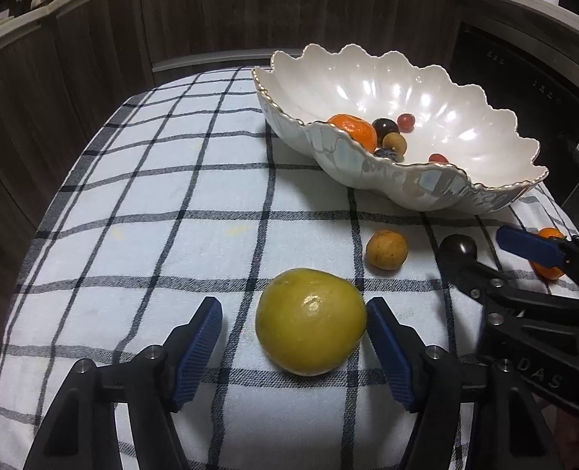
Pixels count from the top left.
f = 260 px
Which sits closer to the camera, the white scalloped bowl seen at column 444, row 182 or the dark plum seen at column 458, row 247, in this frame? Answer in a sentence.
Between the dark plum seen at column 458, row 247 and the white scalloped bowl seen at column 444, row 182, the nearer to the camera turns out to be the white scalloped bowl.
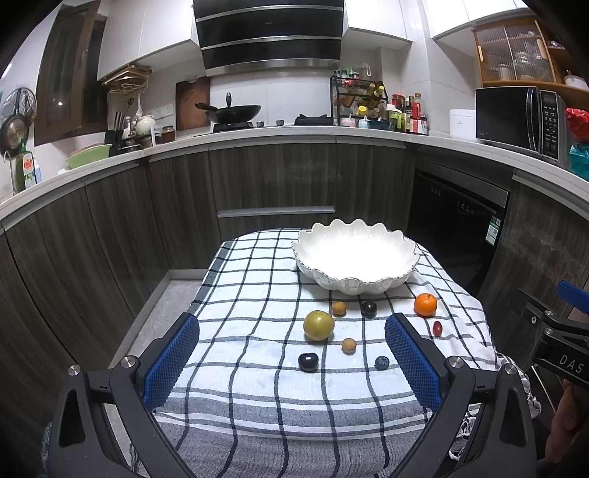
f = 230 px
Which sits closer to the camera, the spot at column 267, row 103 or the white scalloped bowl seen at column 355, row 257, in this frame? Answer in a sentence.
Between the white scalloped bowl seen at column 355, row 257 and the spot at column 267, row 103, the nearer to the camera turns out to be the white scalloped bowl seen at column 355, row 257.
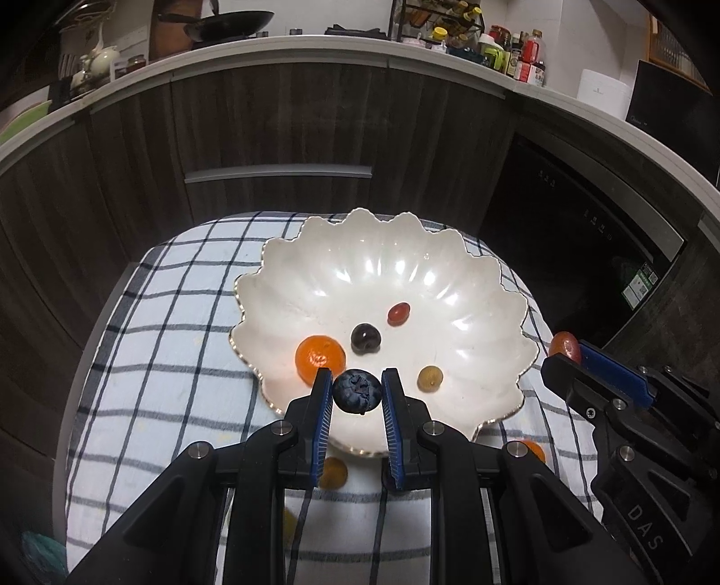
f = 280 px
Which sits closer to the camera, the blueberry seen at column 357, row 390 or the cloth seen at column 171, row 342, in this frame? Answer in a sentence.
Between the cloth seen at column 171, row 342 and the blueberry seen at column 357, row 390, the nearer to the camera turns out to be the blueberry.
